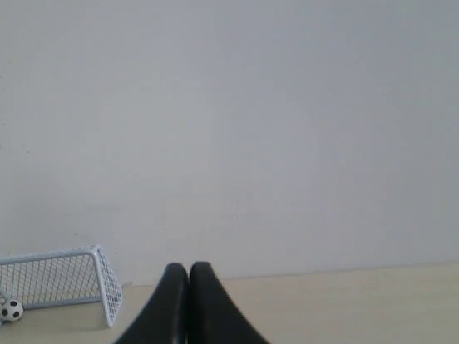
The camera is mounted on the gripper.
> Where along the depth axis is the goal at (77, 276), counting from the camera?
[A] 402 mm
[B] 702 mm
[B]
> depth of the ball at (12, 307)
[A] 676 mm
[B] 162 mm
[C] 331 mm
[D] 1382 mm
[A]
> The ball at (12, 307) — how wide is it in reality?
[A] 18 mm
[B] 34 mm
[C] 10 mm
[B]
